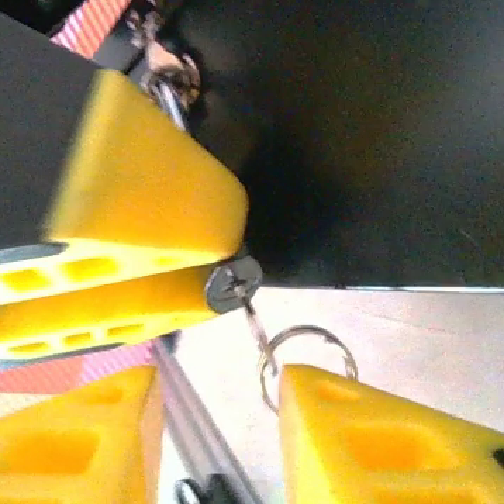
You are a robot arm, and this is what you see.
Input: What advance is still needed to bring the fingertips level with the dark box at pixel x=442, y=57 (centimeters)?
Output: 1.3 cm.
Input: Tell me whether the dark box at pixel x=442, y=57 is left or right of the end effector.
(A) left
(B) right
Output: (B)
